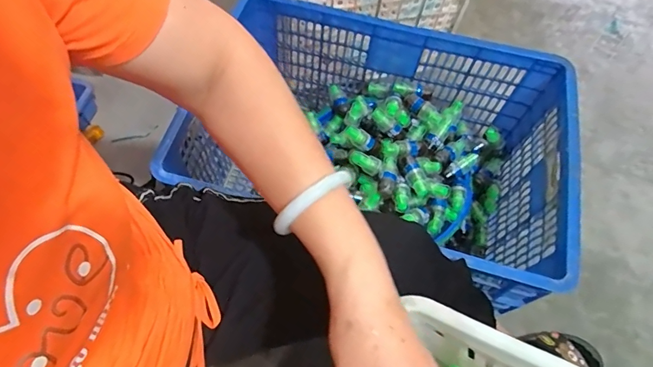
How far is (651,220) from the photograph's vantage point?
98.8 centimetres

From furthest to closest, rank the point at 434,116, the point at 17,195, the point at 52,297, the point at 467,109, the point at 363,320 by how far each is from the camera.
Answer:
1. the point at 467,109
2. the point at 434,116
3. the point at 363,320
4. the point at 52,297
5. the point at 17,195

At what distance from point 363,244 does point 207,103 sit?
0.157 meters

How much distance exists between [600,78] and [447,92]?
56.1cm

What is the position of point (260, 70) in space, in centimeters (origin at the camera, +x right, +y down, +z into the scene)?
(-5.2, -8.8, 33.1)

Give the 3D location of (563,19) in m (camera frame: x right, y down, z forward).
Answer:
(0.687, -0.476, 1.269)

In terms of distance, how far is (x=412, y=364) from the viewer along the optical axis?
284 mm

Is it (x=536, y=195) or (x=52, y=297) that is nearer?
(x=52, y=297)

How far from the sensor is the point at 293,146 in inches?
13.04

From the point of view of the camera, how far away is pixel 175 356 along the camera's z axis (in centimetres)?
39.1

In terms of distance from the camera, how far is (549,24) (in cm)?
125.8

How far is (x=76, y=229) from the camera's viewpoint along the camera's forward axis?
0.224 metres

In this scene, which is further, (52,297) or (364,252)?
(364,252)

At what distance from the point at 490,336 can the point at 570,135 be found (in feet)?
1.498

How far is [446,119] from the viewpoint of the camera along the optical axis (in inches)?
32.46

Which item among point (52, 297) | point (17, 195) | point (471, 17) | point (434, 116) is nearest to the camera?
point (17, 195)

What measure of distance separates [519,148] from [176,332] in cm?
75.5

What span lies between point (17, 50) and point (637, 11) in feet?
5.252

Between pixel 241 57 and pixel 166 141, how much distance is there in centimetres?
34.7

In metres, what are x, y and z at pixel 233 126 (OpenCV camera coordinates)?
(-0.071, -0.044, 0.324)

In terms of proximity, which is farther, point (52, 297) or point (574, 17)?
point (574, 17)

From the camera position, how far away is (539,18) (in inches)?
49.90

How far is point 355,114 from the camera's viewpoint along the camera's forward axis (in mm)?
846
